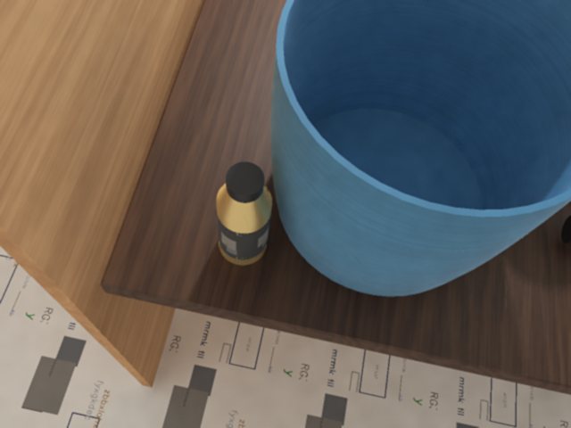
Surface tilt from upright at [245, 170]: 90 degrees
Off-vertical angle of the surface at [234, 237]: 0 degrees
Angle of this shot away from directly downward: 26 degrees
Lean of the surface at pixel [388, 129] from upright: 90 degrees
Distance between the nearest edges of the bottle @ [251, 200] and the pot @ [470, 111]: 1.0 cm
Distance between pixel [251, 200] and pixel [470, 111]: 27.7 cm
